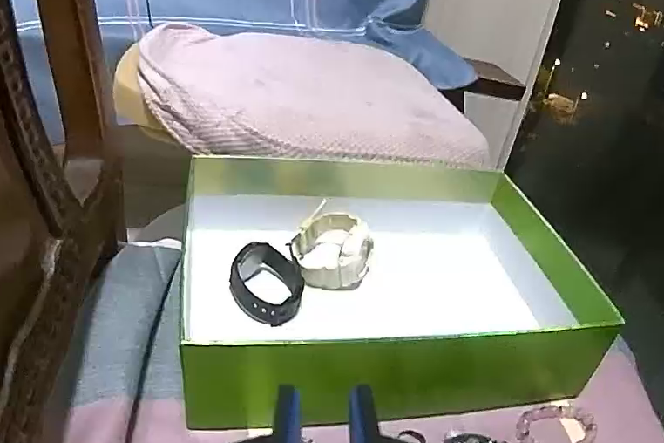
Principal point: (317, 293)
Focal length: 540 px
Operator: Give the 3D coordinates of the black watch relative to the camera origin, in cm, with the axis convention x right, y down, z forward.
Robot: (-4.5, -0.7, 39.4)
